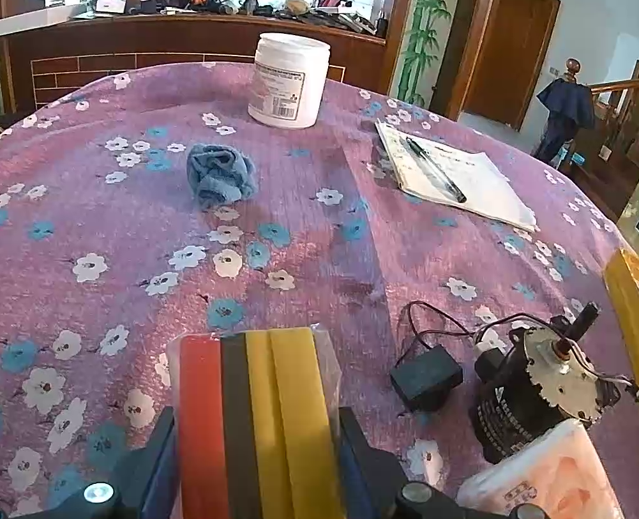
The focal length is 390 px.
Does this frame include the white jar? Return a boolean. -> True
From where this photo was taken, how far away is the sponge pack? -> 9.4 centimeters.
Where in the image can you see the small black adapter? -> (426, 380)
I want to know how far the notepad is from the camera. -> 44.0 centimeters.
Can you tell me which is farther away, the spot at pixel (302, 330) or the spot at pixel (184, 234)? -> The spot at pixel (184, 234).
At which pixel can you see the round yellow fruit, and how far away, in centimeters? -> No round yellow fruit in this image.
